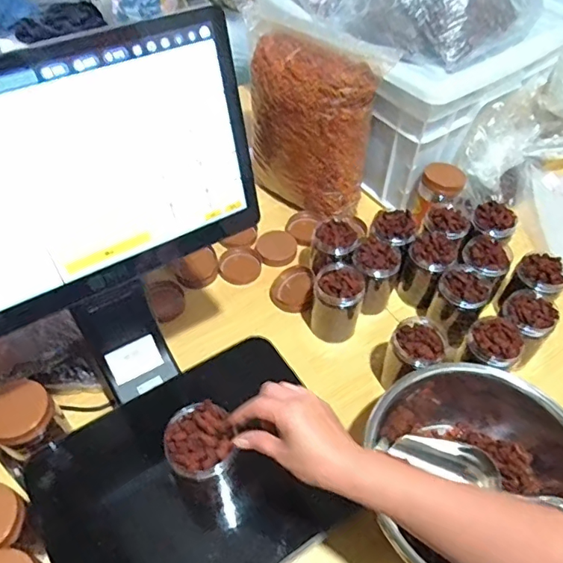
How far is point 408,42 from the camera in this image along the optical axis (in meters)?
0.861

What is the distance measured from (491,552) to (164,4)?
2.645 m

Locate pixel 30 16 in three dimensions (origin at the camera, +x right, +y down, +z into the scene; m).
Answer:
(-1.070, -1.130, 2.104)

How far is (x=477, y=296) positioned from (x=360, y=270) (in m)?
0.184

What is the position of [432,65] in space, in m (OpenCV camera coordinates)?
(0.263, -0.376, 0.860)

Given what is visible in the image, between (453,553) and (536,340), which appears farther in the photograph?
(536,340)

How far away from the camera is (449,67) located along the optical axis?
33.83 inches

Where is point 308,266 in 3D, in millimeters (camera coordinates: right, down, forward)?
(50, -28, 907)

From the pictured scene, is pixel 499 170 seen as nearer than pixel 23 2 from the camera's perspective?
Yes

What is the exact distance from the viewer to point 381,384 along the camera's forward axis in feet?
2.617

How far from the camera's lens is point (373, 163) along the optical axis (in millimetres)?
1010

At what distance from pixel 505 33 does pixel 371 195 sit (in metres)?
0.376

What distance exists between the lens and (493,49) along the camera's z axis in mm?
891

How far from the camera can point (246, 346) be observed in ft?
2.565

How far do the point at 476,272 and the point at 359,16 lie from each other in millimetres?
491

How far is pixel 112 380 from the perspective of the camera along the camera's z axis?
0.702m

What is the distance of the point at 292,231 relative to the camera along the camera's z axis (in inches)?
39.08

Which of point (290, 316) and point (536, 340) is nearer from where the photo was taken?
point (536, 340)

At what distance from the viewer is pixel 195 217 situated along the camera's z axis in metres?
0.540

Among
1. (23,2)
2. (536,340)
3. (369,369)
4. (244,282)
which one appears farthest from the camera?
(23,2)

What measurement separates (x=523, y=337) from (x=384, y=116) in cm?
46.1

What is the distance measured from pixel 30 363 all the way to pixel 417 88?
76.0cm

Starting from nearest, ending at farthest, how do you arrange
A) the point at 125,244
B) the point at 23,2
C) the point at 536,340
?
the point at 125,244 → the point at 536,340 → the point at 23,2
